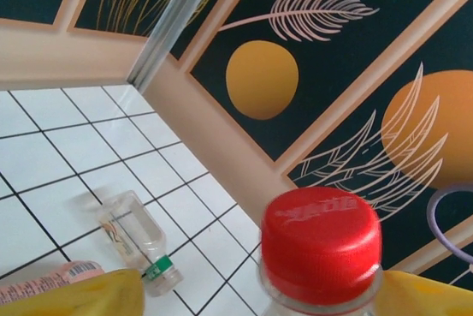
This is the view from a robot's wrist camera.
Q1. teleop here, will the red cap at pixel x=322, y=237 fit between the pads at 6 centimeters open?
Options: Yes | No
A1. Yes

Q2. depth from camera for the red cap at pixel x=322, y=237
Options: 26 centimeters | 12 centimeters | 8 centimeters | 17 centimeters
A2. 8 centimeters

